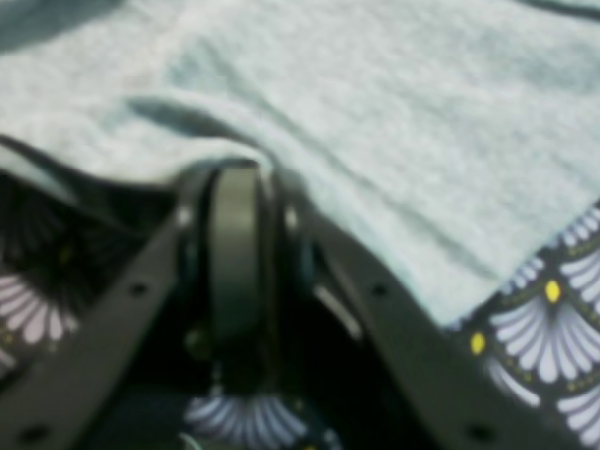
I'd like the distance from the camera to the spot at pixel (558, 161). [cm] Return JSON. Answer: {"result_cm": 17.1}
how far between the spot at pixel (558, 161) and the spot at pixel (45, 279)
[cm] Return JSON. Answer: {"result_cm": 15.4}
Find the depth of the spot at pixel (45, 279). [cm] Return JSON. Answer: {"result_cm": 14.4}
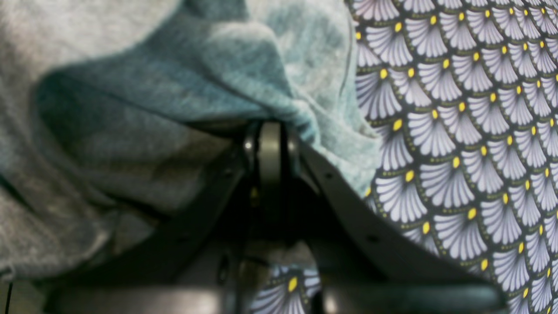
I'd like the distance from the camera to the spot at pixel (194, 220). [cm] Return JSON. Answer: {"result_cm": 6.5}
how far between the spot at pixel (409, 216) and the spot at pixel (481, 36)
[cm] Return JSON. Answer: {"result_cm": 12.1}
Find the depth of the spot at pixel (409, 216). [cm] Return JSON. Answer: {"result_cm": 12.7}
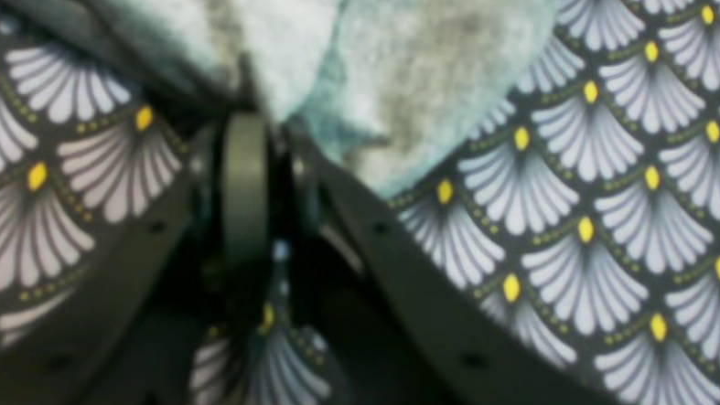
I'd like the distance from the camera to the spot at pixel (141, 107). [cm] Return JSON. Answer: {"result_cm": 11.0}
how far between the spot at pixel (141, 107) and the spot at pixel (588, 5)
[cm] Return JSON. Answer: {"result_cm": 13.2}
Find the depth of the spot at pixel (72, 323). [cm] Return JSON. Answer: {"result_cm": 5.8}
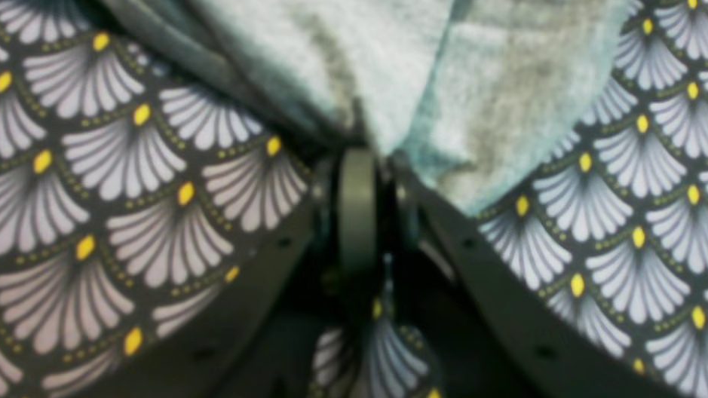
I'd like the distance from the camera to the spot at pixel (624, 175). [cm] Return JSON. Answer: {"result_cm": 12.8}
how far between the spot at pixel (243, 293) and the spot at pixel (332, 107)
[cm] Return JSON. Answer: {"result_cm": 5.8}
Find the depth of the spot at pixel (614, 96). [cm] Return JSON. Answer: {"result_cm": 13.6}
